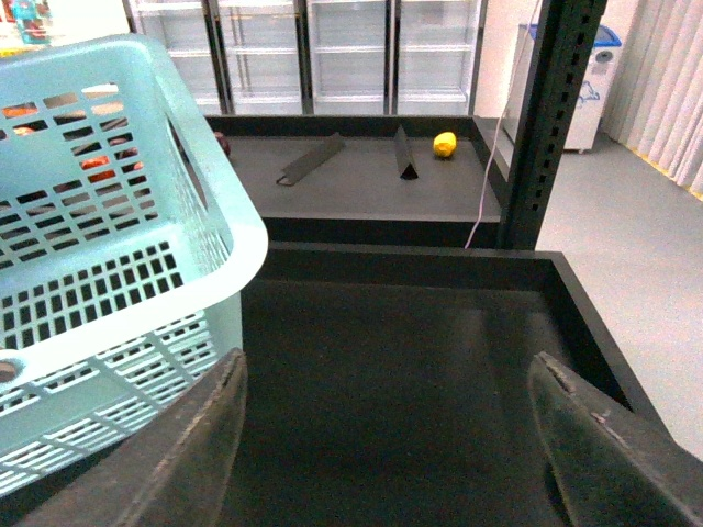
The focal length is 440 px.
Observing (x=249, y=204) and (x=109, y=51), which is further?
(x=109, y=51)

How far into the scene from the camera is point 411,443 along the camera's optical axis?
0.53 metres

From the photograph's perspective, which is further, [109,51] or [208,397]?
[109,51]

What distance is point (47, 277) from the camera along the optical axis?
424 millimetres

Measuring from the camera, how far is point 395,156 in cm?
129.1

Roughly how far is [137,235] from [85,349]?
298mm

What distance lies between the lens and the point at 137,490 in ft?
0.20

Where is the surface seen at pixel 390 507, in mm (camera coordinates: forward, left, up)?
(461, -41, -254)

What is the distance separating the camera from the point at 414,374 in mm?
621

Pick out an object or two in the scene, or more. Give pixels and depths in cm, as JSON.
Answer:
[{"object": "black upright post", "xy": [548, 122], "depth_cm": 64.8}, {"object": "basket", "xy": [110, 243], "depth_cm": 43.8}, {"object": "yellow fruit", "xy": [444, 144], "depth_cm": 126.2}]

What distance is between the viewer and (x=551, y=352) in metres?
0.66

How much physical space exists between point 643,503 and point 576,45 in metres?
0.67

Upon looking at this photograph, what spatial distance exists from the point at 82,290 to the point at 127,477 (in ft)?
1.41

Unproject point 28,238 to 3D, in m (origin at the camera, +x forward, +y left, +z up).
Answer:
(0.404, 0.302, 0.028)

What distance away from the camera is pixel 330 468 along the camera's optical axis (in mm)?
500

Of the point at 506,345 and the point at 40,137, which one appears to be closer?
the point at 40,137

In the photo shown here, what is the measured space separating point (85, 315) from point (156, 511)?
1.318ft

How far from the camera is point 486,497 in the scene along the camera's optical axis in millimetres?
469
